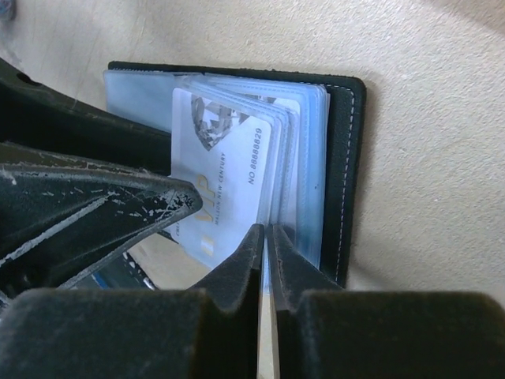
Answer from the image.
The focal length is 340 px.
Moving forward 1cm along where it's aimed, does the hand stay short of the card holder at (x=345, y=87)? True or false? -> True
How far left or right of the fingertips is the pale credit card in centimetres? Use signs: + is right. -> -1.9
What's the approach distance from the fingertips to the pale credit card in centimetres? -> 2.9
what sideways move puts the gripper in line with the card holder in centimetres? Positive means right. -> 2.8
